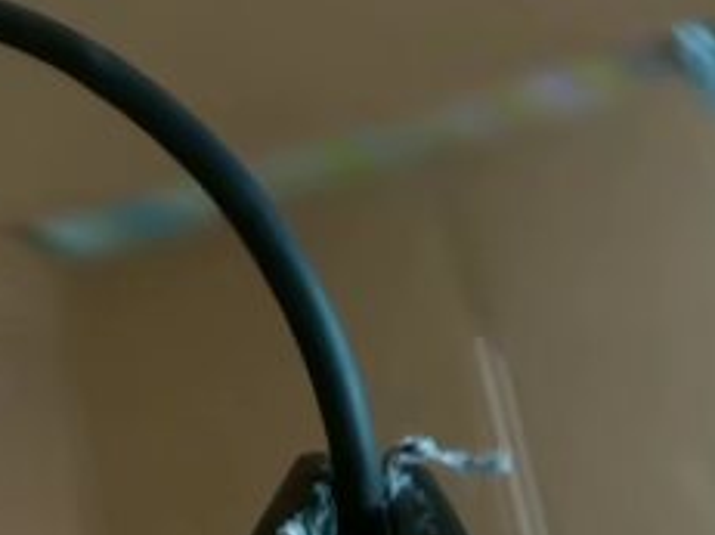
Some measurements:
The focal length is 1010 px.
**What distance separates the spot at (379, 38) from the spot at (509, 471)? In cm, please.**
41.4 centimeters.

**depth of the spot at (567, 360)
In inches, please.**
37.4 inches.

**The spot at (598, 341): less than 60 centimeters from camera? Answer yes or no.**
No.

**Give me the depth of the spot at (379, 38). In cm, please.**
82.4 centimeters.

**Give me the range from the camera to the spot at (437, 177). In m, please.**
1.020 meters.

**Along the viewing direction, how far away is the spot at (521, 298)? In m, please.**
0.974 meters.

